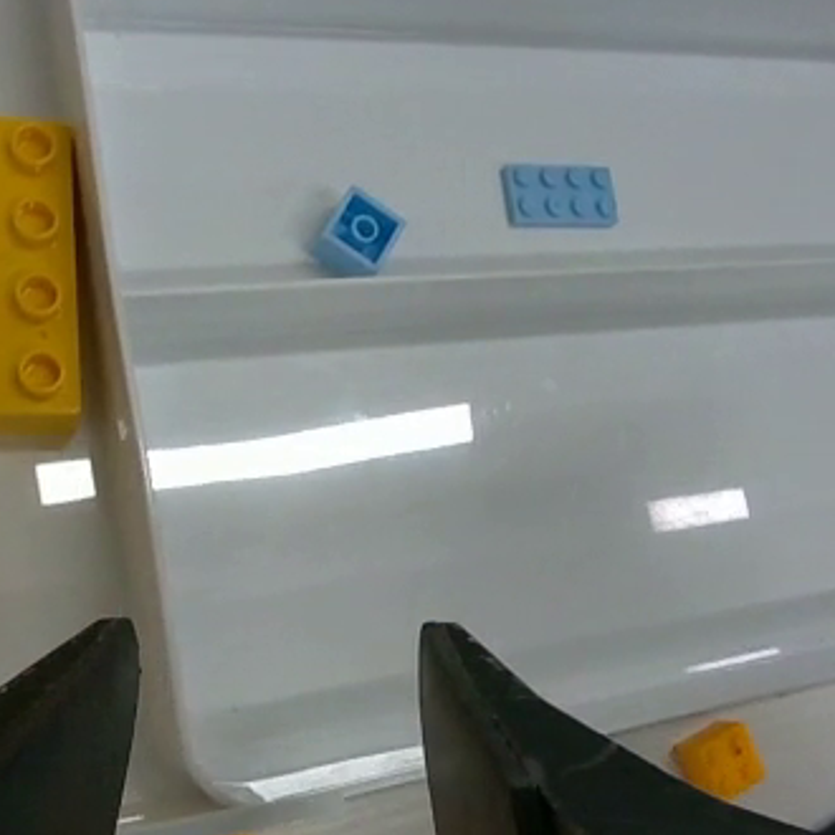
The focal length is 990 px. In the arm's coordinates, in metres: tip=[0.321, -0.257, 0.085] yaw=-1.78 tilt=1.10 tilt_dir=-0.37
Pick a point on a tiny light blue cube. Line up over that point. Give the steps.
Tiny light blue cube: pixel (360, 231)
Where the gripper would land: (201, 668)
Offset right in the image ≈ 0.035 m
Offset up in the image ≈ 0.105 m
Image right, in the arm's axes = (cos(yaw), sin(yaw)) = (cos(-1.78), sin(-1.78)) = (-0.208, -0.978)
Image up, in the arm's axes = (-sin(yaw), cos(yaw)) = (0.978, -0.208)
Move = offset right · image right + offset up · image up = 0.035 · (-0.208, -0.978) + 0.105 · (0.978, -0.208) = (0.095, -0.056) m
New position = tip + move = (0.321, -0.257) + (0.095, -0.056) = (0.416, -0.313) m
Length of the move = √(0.095² + (-0.056)²) = 0.110 m
Lined up before the move (within 0.02 m)? 0.110 ≥ 0.02, so no
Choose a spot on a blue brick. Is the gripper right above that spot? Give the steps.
Blue brick: pixel (545, 193)
Where the gripper would land: (201, 668)
Offset right in the image ≈ 0.088 m
Offset up in the image ≈ 0.125 m
Image right, in the arm's axes = (cos(yaw), sin(yaw)) = (cos(-1.78), sin(-1.78)) = (-0.208, -0.978)
Image up, in the arm's axes = (-sin(yaw), cos(yaw)) = (0.978, -0.208)
Move = offset right · image right + offset up · image up = 0.088 · (-0.208, -0.978) + 0.125 · (0.978, -0.208) = (0.104, -0.112) m
New position = tip + move = (0.321, -0.257) + (0.104, -0.112) = (0.425, -0.369) m
Length of the move = √(0.104² + (-0.112)²) = 0.153 m
Lined up (within 0.02 m)? 0.153 ≥ 0.02, so no
